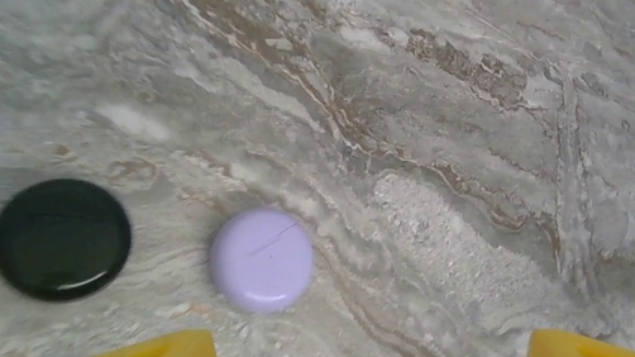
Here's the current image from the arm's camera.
Which would the camera see as farther away: the matte lilac case at (259, 258) or the glossy black case at (61, 237)?
The matte lilac case.
I'm curious how wide the matte lilac case at (259, 258) is. Answer in cm.
5 cm.
I want to know how far the marbled stone-look worktop is from the camera. Answer in cm.
39 cm.
